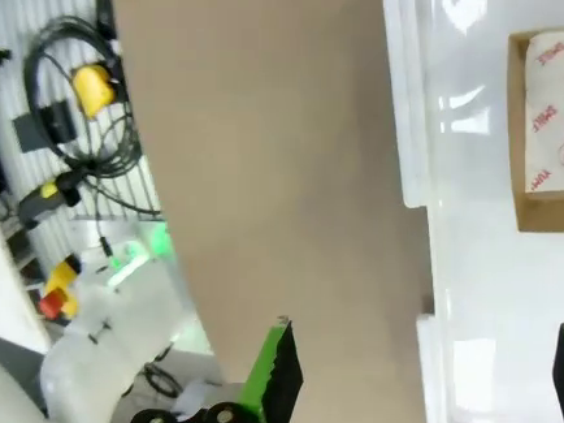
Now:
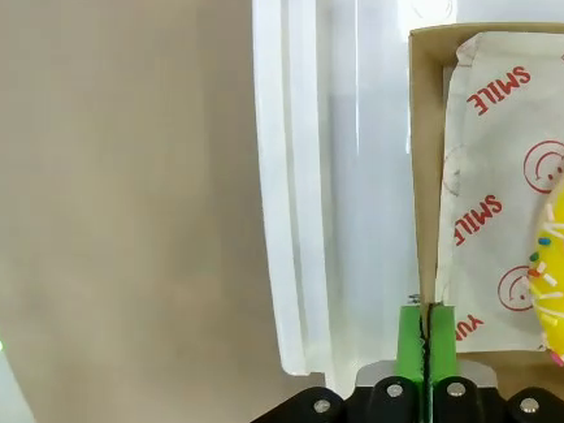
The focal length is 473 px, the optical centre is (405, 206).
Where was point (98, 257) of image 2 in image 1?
[272, 159]
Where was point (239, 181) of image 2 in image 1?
[372, 105]
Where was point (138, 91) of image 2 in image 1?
[306, 58]
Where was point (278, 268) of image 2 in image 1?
[401, 147]
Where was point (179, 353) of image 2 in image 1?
[326, 215]
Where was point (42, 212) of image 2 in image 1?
[226, 136]
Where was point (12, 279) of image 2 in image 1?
[191, 186]
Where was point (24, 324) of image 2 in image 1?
[196, 219]
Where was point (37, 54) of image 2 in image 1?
[222, 36]
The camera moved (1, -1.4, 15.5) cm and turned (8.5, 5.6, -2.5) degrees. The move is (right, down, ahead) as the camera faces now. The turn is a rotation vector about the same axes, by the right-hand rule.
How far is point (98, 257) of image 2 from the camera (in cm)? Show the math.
Match in image 1: (272, 159)
Lens distortion: too large to triangulate
Depth ≈ 19.4 cm
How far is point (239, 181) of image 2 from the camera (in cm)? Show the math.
Match in image 1: (372, 105)
Lens distortion: too large to triangulate
Depth ≈ 17.4 cm
